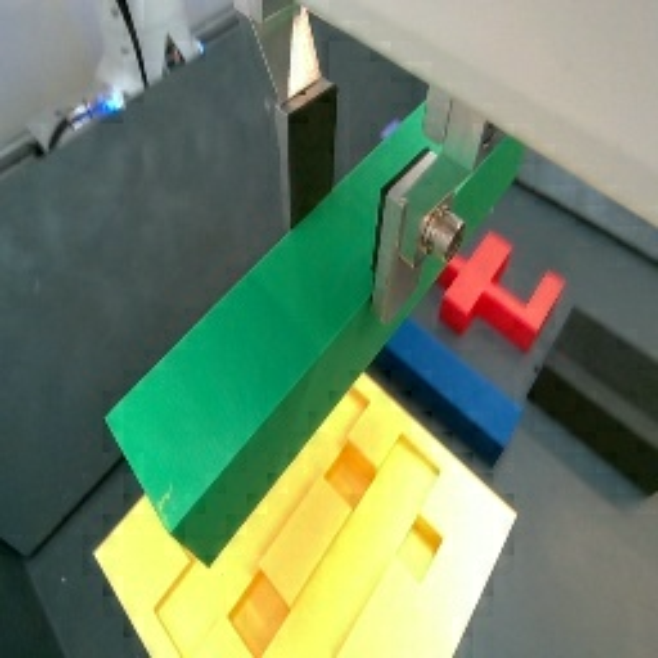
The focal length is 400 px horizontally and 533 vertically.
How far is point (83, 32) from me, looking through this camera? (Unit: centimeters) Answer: 69.8
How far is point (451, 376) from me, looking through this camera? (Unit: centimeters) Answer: 38.4
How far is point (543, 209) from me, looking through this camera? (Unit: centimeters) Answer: 53.8
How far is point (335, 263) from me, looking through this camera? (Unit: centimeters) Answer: 15.8
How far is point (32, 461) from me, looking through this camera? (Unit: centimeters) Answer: 35.1
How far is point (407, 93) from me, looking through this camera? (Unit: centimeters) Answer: 59.7
